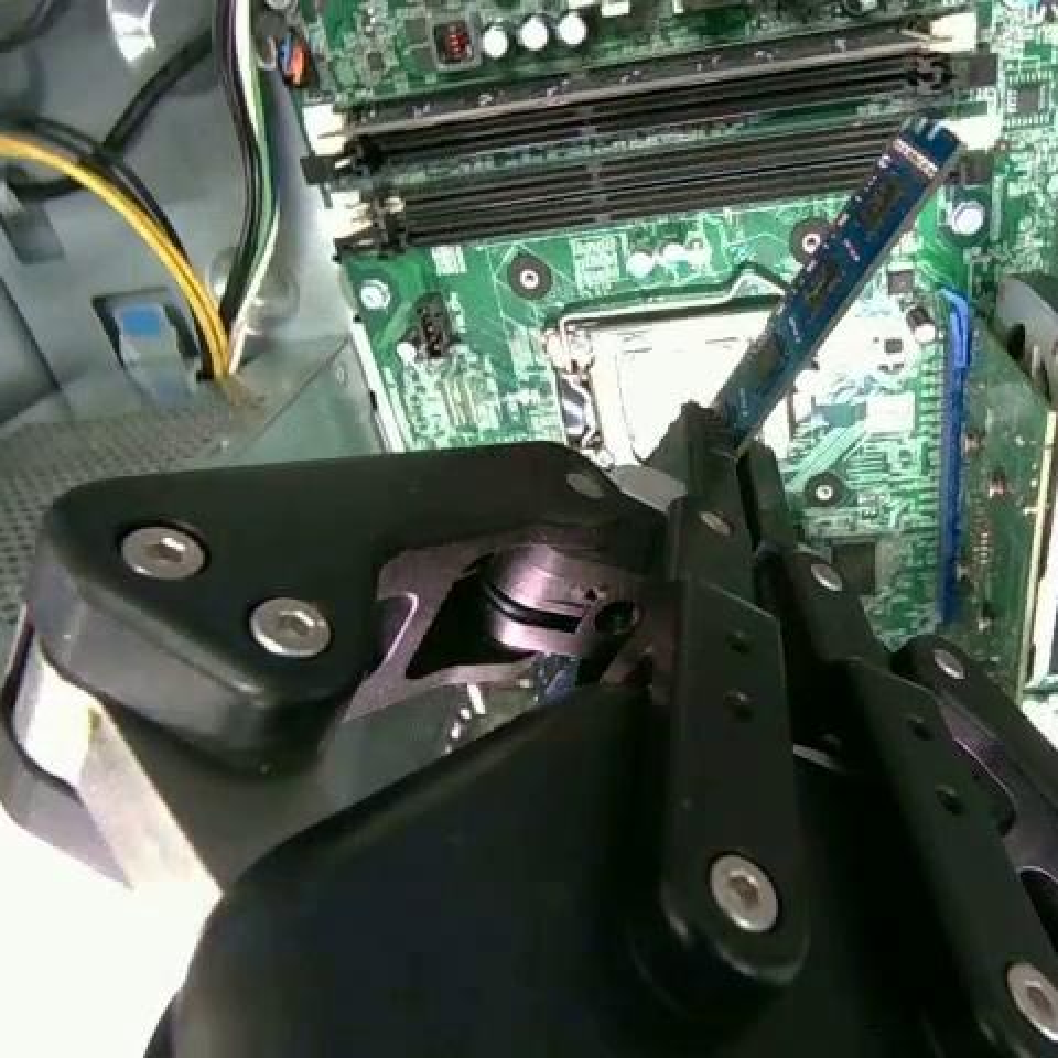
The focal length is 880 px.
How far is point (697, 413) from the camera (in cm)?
16.3
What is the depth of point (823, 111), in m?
0.21
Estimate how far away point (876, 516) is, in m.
0.27
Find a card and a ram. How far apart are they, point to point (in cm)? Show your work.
Card: pixel (1050, 508), depth ≈ 18.3 cm
Ram: pixel (840, 265), depth ≈ 15.2 cm
Difference across the image ≈ 6.6 cm
Depth difference = 18.3 - 15.2 = 3.1 cm
Straight-line distance = √(difference across the image² + depth difference²) = √(6.6² + 3.1²) = 7.3 cm
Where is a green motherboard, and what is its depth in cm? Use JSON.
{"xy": [501, 298], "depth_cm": 23.9}
